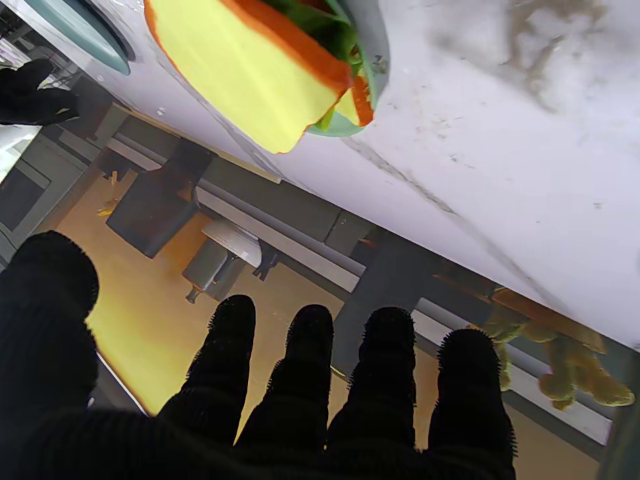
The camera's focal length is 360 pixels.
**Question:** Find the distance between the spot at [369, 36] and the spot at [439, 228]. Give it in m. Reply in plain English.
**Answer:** Best guess: 0.248 m.

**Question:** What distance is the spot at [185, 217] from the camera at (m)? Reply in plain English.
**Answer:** 0.694 m, roughly.

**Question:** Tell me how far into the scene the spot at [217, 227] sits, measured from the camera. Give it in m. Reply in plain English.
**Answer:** 0.666 m.

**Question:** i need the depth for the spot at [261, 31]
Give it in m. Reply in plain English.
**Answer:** The camera is 0.152 m from the spot at [261, 31].

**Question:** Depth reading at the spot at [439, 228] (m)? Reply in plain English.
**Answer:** About 0.409 m from the camera.

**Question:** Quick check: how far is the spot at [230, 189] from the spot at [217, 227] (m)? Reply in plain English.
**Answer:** 0.079 m

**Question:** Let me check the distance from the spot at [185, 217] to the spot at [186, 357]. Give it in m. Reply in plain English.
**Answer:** 0.266 m or so.

